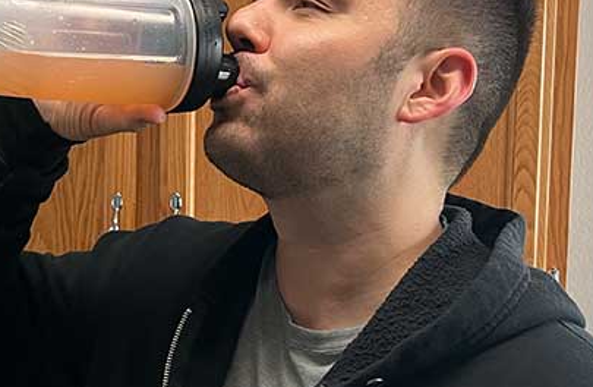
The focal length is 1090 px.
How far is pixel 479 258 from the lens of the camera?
39.6 inches

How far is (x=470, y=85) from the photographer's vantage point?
1.05 m

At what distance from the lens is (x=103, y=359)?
1.14 m

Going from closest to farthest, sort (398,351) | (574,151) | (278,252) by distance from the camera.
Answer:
(398,351)
(278,252)
(574,151)

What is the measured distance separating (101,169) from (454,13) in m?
0.82

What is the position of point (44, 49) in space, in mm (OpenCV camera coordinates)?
(-212, -122, 903)

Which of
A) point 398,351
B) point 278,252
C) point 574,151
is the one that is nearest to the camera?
point 398,351

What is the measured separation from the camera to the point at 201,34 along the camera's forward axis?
933mm

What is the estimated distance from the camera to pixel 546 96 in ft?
5.31

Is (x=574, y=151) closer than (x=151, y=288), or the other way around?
(x=151, y=288)

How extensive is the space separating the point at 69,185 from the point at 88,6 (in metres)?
0.84

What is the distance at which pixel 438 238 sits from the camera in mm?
1032

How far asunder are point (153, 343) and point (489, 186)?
692 millimetres

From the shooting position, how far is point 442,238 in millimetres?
1005

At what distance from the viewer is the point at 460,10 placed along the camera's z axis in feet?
3.46

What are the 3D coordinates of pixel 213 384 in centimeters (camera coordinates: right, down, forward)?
(-8, 18, 104)

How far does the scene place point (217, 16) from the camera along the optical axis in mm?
943

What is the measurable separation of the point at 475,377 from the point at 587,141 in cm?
99

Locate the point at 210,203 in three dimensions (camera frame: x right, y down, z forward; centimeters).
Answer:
(-14, 2, 171)

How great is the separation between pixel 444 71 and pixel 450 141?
0.08m

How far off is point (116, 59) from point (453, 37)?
32 cm

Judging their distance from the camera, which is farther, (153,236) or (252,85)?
(153,236)

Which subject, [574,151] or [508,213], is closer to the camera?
[508,213]
